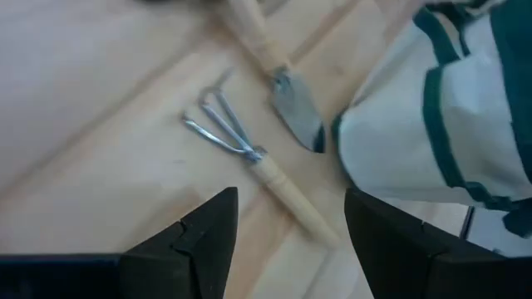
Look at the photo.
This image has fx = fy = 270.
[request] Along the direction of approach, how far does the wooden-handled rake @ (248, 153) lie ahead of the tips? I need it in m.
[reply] roughly 0.080 m
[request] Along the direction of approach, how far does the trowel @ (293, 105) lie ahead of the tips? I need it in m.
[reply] roughly 0.122 m
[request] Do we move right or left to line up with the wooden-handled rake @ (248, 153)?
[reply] left
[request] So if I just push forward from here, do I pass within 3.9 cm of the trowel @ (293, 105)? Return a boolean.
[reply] true
